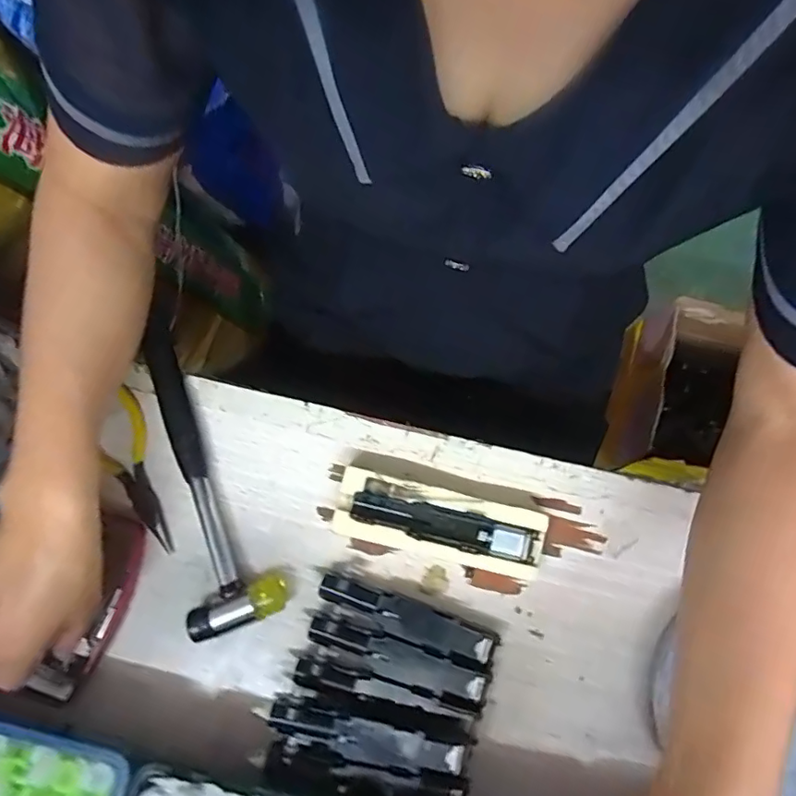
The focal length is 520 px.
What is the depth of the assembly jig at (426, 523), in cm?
35.3
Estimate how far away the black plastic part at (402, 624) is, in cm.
34.6
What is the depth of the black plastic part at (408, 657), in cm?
34.2
